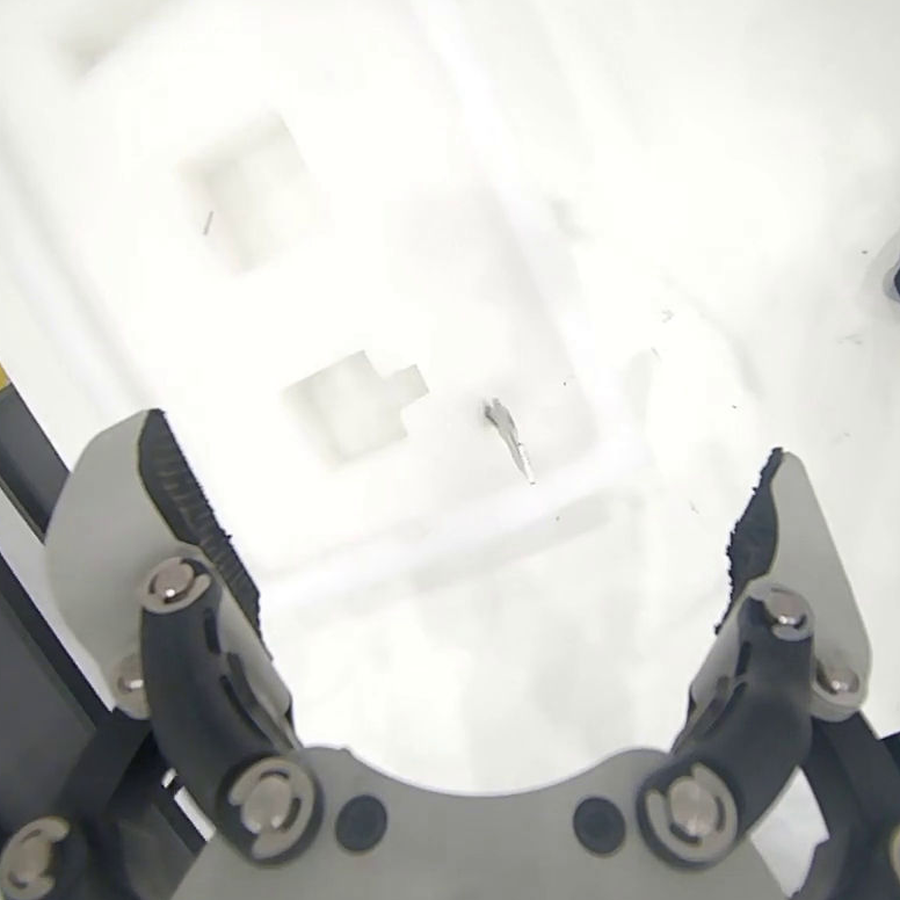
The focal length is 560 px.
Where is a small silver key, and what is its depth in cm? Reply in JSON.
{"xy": [508, 433], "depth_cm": 21.6}
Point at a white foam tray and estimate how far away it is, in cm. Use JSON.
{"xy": [160, 44], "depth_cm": 19.8}
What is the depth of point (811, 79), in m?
0.206
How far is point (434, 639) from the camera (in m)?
0.285
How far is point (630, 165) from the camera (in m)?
0.221
